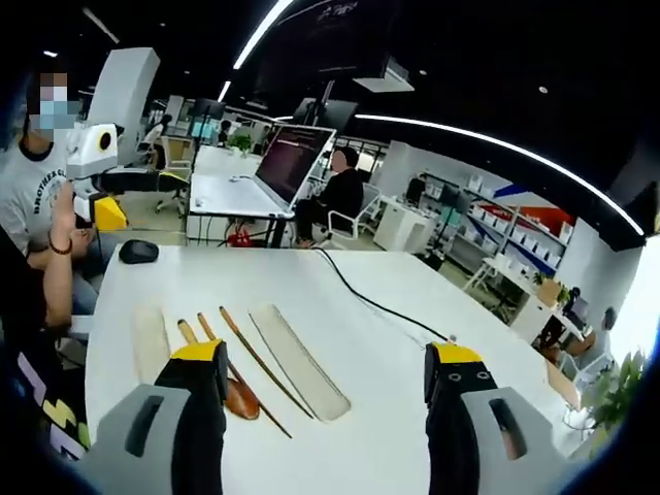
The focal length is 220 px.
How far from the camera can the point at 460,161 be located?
425.0 cm

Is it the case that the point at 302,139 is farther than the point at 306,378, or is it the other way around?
the point at 302,139

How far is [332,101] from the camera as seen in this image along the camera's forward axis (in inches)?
63.31

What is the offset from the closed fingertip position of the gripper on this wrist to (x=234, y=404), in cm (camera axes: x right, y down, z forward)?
(-12.2, 13.3, 6.6)

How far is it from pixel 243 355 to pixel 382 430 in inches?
8.97

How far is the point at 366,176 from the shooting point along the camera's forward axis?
5.678 meters

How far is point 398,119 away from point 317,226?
3350 millimetres

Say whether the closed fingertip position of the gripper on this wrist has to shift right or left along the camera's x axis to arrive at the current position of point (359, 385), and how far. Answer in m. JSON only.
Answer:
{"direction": "right", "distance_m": 0.039}

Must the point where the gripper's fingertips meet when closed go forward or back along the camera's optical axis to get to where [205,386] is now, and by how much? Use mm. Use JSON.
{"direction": "back", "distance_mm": 66}

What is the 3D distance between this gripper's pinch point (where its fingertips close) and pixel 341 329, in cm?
29.4

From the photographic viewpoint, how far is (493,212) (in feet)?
12.278

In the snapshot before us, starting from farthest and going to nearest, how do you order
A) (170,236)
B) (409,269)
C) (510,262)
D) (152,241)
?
1. (510,262)
2. (170,236)
3. (152,241)
4. (409,269)

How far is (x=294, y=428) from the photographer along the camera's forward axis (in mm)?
195

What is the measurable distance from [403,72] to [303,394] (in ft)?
11.197

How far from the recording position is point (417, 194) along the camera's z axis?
4.957 m

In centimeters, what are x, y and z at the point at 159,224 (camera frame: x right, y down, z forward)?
(-169.4, -23.8, 171.3)

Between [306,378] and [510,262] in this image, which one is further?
[510,262]

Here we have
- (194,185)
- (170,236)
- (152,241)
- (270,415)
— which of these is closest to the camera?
(270,415)

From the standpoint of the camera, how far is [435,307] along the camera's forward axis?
1.998 feet

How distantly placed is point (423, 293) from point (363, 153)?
18.836 ft

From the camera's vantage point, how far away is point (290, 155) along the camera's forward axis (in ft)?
1.954

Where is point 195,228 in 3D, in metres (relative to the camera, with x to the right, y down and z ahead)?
(-1.195, -0.177, 1.715)

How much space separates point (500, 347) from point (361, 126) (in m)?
6.170

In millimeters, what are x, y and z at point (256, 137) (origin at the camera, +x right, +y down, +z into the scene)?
(-1384, -2159, 3712)

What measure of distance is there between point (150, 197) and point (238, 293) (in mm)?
2893

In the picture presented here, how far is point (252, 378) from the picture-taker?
243 mm
